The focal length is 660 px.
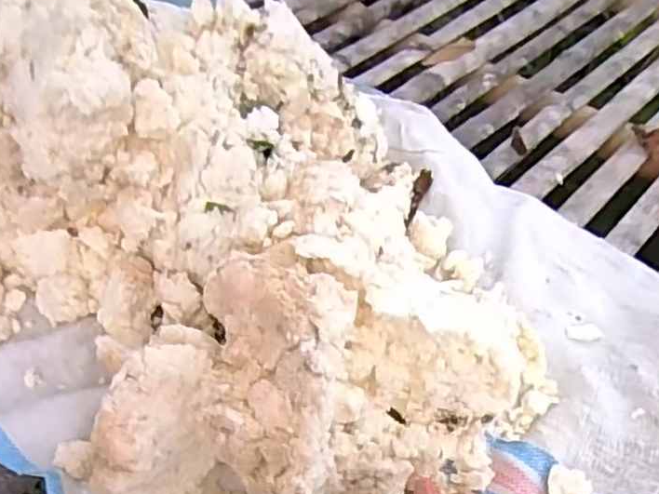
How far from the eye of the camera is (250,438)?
44.7 cm

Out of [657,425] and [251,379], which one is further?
[657,425]

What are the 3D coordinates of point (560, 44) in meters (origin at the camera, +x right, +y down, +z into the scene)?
(0.350, -0.296, 1.157)

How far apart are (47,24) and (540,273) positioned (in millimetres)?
560

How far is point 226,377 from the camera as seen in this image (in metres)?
0.474

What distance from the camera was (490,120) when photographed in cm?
99.3

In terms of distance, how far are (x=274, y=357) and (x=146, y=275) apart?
0.213 meters

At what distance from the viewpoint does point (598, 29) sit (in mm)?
1182

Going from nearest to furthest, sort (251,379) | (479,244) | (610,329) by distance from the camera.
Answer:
1. (251,379)
2. (610,329)
3. (479,244)

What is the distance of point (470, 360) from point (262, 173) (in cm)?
26.9

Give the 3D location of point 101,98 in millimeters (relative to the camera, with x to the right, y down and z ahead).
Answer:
(-201, -123, 598)

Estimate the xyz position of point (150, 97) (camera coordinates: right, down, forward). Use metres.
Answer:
(-0.172, -0.134, 0.653)

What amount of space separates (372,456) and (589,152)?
0.605 m

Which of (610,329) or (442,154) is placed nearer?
(610,329)

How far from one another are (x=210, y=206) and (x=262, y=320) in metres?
0.193

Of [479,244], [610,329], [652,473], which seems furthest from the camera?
[479,244]

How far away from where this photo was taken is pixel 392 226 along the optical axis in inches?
29.65

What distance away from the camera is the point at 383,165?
86.1 cm

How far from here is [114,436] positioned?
48.3 cm

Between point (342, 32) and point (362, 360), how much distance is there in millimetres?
748

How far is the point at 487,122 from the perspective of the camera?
0.990 metres

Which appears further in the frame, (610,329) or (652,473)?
(610,329)

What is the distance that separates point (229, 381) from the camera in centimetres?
47.1
